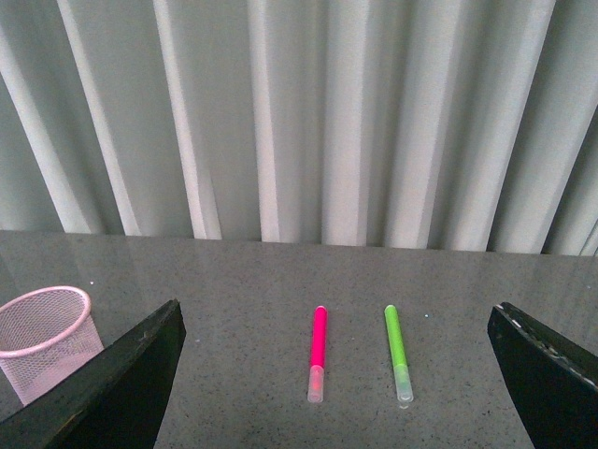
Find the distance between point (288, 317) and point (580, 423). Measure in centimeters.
About 43.3 centimeters, straight-line.
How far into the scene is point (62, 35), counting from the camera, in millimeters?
Roughly 540 millimeters from the viewpoint.
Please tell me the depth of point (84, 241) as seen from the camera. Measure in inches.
Looks like 26.2 inches.
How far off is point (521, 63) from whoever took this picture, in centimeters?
Around 47.6 centimeters.
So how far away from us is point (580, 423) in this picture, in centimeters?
Somewhere near 7.0 centimeters.
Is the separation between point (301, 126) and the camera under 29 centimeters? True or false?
false
